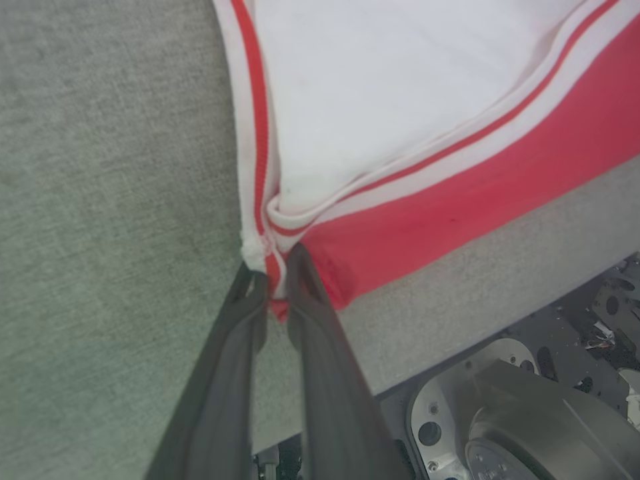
In camera coordinates, the spot at pixel [122, 285] has a depth of 9.0 cm.
Of the pair the spot at pixel [595, 99] and the spot at pixel [420, 22], the one farther out is the spot at pixel [595, 99].
Taking depth into account, the spot at pixel [422, 92] and the spot at pixel [105, 271] are 11.6 cm apart.
The estimated distance from the spot at pixel [595, 99] to the spot at pixel [267, 127] is 14.1 cm.
